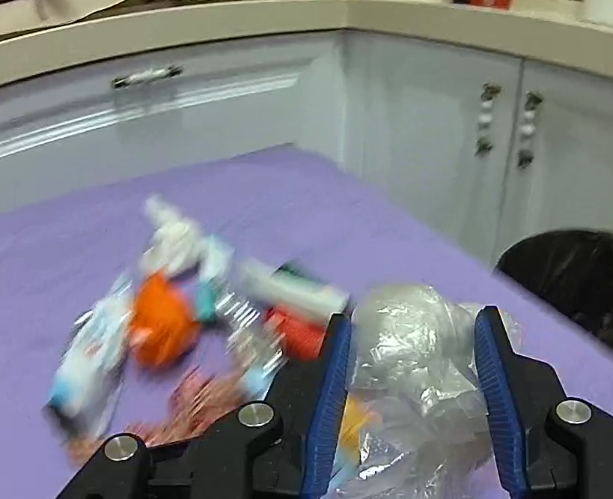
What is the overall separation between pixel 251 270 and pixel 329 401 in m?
0.204

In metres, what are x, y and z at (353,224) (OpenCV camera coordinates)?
(0.040, -0.021, 0.386)

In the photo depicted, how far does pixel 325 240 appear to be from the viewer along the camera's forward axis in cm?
36.6

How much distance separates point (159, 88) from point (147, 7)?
140mm

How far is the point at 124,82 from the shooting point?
642mm

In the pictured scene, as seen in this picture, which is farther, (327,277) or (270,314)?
(327,277)

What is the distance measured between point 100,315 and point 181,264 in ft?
0.239

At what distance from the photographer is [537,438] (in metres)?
0.068

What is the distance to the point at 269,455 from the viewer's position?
7.5 cm

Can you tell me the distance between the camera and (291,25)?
763 millimetres

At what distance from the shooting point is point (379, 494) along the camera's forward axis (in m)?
0.107

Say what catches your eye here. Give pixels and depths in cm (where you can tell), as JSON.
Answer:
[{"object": "beige L-shaped counter", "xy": [406, 13], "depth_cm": 69.0}, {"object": "crumpled clear plastic bag", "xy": [410, 414]}]

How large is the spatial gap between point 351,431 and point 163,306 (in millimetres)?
124

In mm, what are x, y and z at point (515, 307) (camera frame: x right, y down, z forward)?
(137, 41, 283)

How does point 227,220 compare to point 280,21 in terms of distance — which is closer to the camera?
point 227,220

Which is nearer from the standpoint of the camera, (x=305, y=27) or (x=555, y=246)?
(x=555, y=246)

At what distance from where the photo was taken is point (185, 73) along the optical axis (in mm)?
713

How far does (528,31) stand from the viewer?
0.519 m
